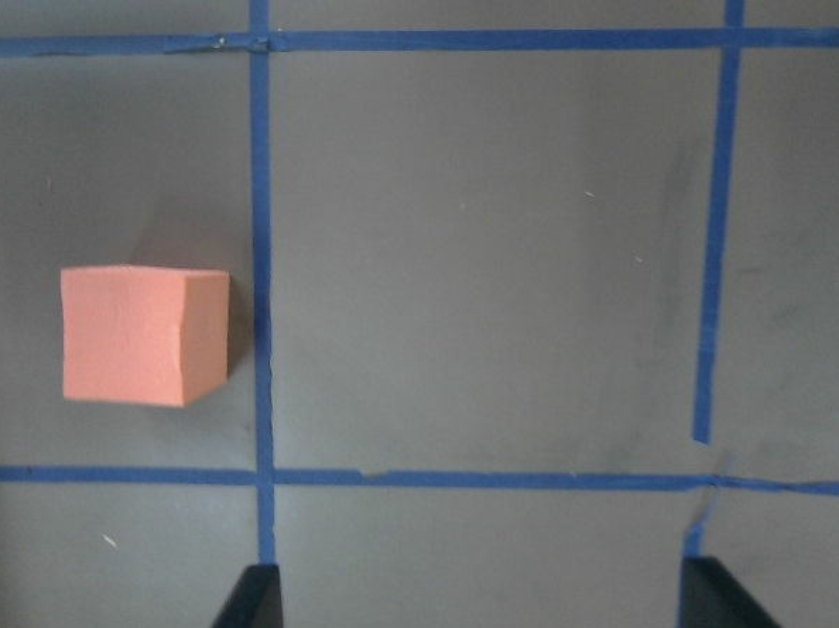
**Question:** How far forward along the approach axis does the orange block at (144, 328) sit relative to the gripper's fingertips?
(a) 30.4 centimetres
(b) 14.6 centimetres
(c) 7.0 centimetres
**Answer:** (b) 14.6 centimetres

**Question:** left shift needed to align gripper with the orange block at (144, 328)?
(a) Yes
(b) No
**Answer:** (a) Yes

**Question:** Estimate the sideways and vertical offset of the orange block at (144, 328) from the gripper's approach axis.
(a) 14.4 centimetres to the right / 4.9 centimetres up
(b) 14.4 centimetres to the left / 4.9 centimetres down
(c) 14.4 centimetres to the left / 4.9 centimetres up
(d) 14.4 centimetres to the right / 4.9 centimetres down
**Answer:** (c) 14.4 centimetres to the left / 4.9 centimetres up

